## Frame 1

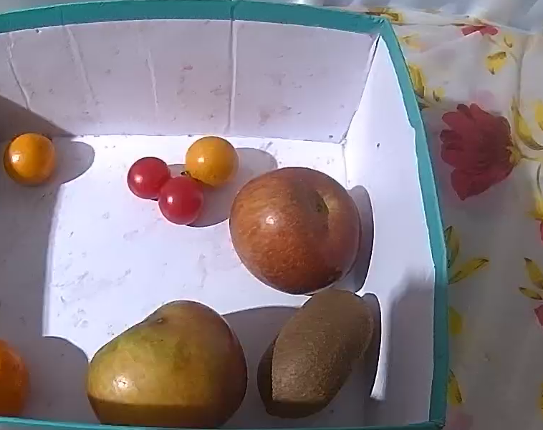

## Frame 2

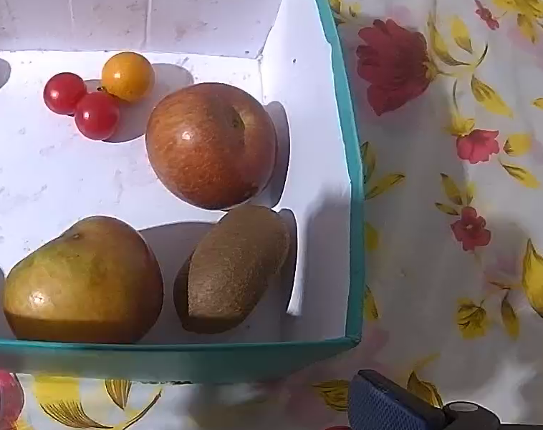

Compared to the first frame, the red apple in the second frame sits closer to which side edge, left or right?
left
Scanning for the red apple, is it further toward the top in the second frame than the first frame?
yes
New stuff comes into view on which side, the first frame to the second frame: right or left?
right
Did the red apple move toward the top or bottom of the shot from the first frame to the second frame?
top
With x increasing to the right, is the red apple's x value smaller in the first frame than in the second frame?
no
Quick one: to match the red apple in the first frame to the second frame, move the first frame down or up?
up
